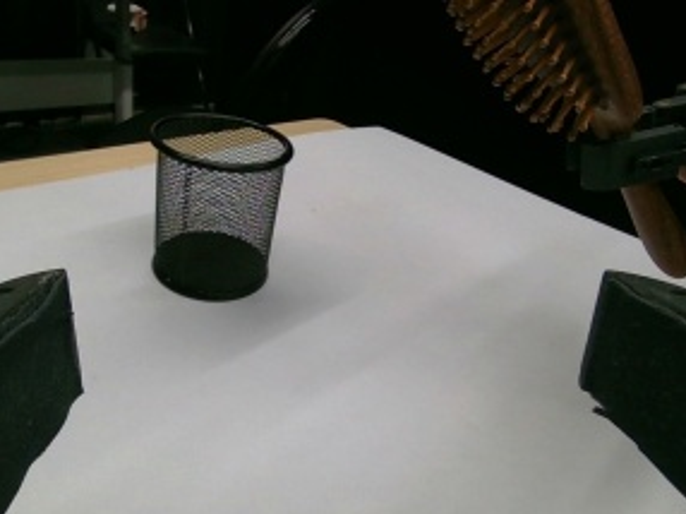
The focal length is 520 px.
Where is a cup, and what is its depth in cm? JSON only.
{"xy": [231, 219], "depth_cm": 32.0}
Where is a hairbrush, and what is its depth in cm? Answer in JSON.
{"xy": [550, 46], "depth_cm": 19.5}
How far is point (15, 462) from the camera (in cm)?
7.6
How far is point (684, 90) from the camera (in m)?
0.26
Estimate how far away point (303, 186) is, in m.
0.53
